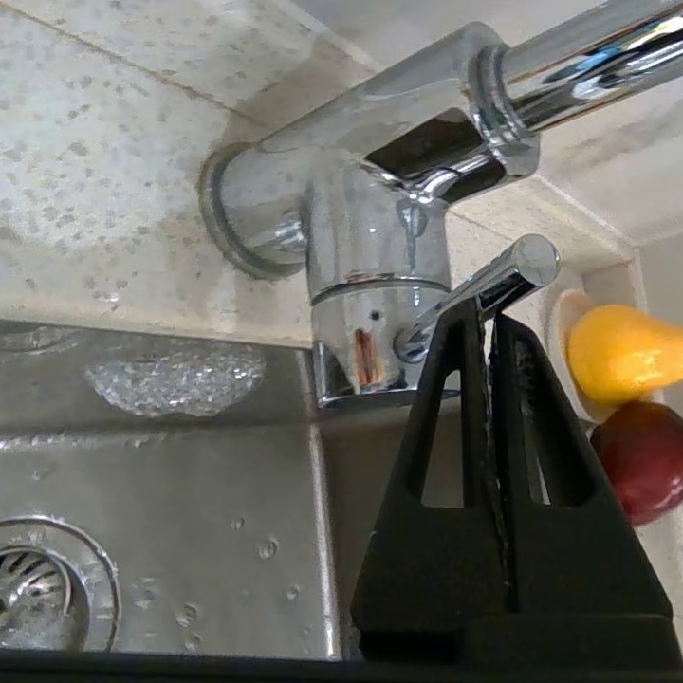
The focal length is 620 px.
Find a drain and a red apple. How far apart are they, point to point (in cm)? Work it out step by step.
Drain: at (12, 589), depth ≈ 35.5 cm
Red apple: at (649, 442), depth ≈ 44.7 cm
Gap in the image plane ≈ 40.8 cm
Depth gap = 44.7 − 35.5 = 9.2 cm
Distance = √(gap in the image plane² + depth gap²) = √(40.8² + 9.2²) = 41.8 cm
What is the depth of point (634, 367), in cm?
46.4
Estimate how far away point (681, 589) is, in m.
0.499
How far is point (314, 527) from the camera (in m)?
0.552
